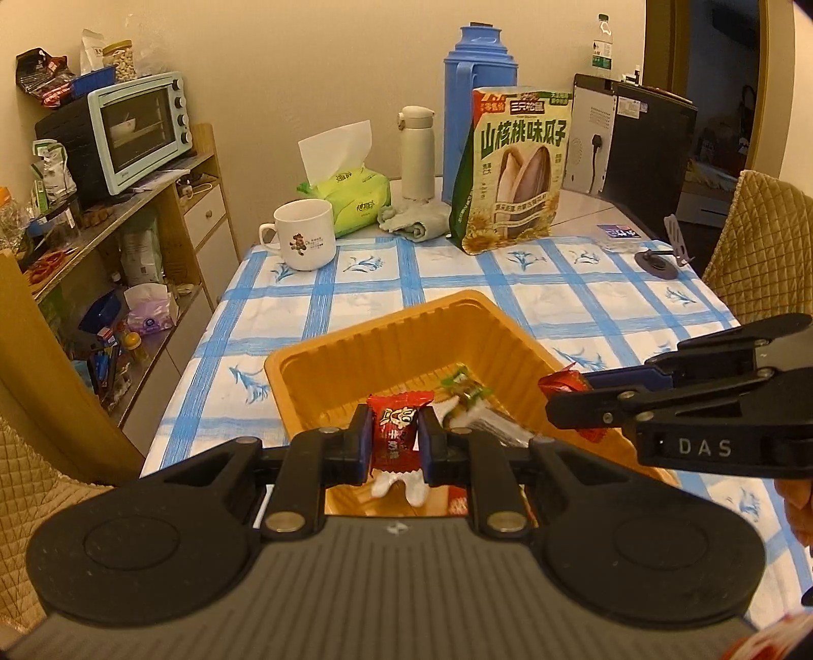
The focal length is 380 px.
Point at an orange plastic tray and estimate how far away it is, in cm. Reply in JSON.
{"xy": [323, 376], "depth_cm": 32.0}
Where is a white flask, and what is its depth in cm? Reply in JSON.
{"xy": [416, 120], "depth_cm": 62.6}
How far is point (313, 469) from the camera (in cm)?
7.9
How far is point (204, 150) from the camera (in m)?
1.08
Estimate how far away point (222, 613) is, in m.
0.04
